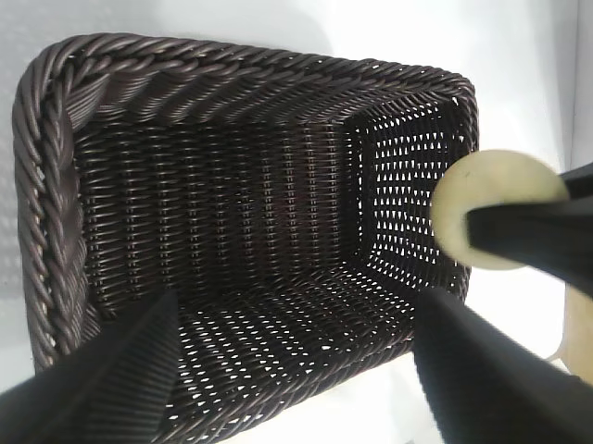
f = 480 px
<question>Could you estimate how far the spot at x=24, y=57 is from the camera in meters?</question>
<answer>0.268 meters</answer>
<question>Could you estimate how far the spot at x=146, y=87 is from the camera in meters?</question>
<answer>0.224 meters</answer>
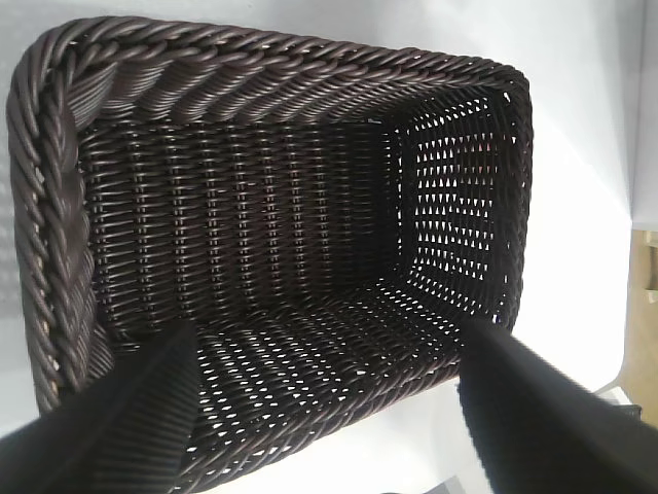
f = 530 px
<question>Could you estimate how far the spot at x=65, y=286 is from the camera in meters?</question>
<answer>0.186 meters</answer>
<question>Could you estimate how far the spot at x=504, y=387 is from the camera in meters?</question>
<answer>0.102 meters</answer>
